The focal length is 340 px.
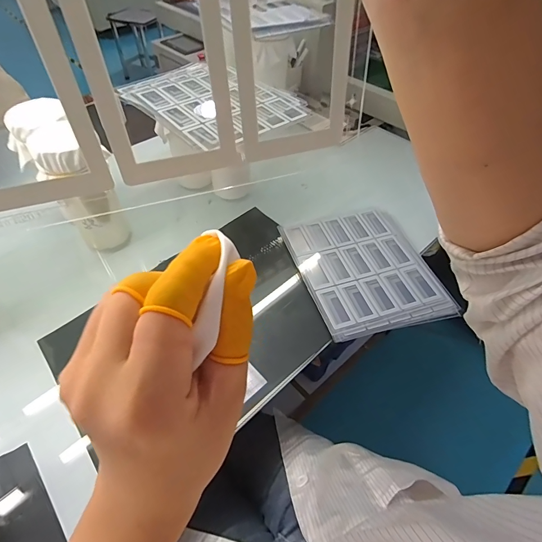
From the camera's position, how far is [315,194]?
86.0cm

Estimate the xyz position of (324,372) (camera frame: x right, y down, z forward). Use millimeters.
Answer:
(178, 339, 1135)

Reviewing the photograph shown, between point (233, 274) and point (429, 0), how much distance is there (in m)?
0.114

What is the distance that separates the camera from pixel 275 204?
864mm

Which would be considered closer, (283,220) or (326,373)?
(283,220)

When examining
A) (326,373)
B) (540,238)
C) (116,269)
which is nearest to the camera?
(540,238)

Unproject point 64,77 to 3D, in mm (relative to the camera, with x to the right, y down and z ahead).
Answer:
(-202, -189, 332)

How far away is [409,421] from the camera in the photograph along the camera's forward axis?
0.871 metres

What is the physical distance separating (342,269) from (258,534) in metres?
0.438

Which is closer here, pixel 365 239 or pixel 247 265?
pixel 247 265

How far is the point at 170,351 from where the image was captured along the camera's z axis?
123 mm

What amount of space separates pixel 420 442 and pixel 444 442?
0.178 ft

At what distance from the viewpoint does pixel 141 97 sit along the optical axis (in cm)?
63.8

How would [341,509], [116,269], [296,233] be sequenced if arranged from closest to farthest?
[341,509] → [296,233] → [116,269]

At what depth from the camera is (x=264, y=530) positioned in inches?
19.57

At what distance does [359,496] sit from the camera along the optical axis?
1.421 feet

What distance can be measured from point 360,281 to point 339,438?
1.802 ft

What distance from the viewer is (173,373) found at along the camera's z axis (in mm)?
123

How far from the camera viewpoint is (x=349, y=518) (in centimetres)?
40.2

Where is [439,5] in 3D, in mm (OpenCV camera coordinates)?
(52, -82, 105)

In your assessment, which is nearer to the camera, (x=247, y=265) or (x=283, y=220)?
(x=247, y=265)

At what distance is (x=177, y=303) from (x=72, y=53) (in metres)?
0.341

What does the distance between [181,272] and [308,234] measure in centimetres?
57.6
